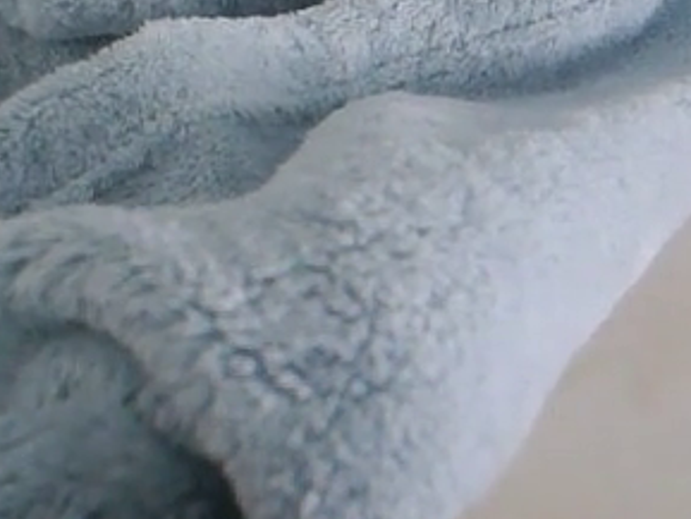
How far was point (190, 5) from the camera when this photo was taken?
276 mm

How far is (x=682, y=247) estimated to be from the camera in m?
0.306

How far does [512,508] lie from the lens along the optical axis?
0.293 meters

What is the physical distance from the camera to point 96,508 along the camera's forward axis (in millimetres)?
114

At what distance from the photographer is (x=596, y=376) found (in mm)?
299

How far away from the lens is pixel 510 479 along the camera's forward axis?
0.295m

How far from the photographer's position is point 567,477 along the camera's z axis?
294 millimetres

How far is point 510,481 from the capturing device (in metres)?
0.295
